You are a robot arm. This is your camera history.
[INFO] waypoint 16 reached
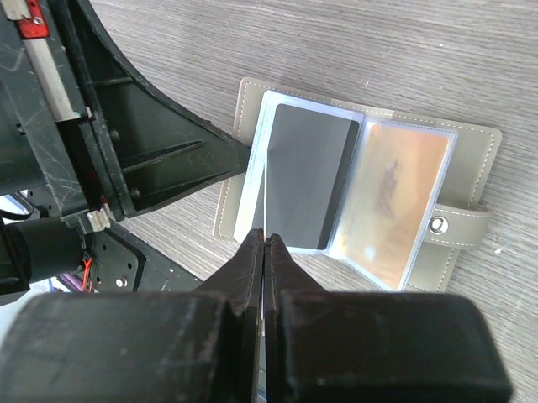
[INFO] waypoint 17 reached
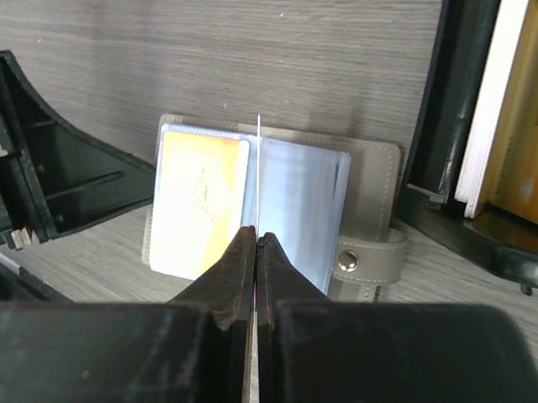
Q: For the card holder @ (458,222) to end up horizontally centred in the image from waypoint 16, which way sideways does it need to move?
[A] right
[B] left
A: [B] left
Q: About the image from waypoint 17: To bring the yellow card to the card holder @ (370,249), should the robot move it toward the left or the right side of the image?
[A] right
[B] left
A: [A] right
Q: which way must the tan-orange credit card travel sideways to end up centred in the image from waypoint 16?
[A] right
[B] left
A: [B] left
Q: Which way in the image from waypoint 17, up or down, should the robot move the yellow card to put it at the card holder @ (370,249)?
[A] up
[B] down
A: [B] down
